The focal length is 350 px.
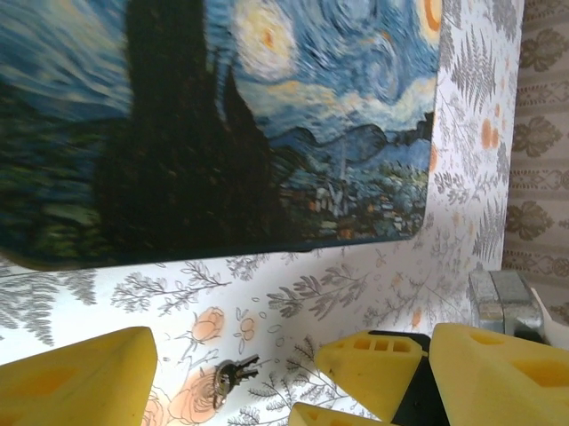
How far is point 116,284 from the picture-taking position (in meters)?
0.145

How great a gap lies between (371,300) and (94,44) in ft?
0.882

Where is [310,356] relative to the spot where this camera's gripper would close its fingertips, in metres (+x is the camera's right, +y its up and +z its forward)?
(0.014, -0.065, 0.146)

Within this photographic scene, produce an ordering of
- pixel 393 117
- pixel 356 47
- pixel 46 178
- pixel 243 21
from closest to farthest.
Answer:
pixel 46 178 < pixel 243 21 < pixel 356 47 < pixel 393 117

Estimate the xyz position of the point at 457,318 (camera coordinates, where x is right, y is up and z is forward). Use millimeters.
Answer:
(219, -135, 443)

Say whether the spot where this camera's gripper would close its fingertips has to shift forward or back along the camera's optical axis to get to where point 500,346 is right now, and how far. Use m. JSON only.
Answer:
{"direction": "back", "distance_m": 0.019}

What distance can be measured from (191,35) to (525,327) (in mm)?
147

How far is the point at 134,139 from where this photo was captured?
0.074 meters

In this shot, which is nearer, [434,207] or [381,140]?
[381,140]

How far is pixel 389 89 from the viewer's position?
14.2 centimetres

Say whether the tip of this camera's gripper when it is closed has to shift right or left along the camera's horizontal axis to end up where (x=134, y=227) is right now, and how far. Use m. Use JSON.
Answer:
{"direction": "left", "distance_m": 0.035}

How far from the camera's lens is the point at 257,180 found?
9.8 cm

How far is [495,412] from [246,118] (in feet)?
0.285

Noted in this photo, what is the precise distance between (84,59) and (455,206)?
41.3 centimetres

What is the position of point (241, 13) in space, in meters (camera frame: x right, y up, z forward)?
(-0.012, 0.052, 0.089)

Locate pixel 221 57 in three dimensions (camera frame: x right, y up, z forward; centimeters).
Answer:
(-1.7, 3.9, 8.7)

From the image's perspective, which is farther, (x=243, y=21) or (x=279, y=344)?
(x=279, y=344)

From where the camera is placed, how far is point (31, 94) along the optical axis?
61 millimetres

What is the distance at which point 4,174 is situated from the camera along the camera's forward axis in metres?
0.059

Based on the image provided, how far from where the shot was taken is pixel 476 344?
0.248 ft

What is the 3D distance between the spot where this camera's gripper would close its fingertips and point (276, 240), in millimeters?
29

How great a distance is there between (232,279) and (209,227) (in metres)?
0.104

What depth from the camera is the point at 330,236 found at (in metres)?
0.123

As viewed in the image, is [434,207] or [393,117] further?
[434,207]

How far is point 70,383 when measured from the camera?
2.49 inches

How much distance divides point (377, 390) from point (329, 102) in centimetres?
17.7

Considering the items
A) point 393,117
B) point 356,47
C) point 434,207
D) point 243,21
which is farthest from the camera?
point 434,207
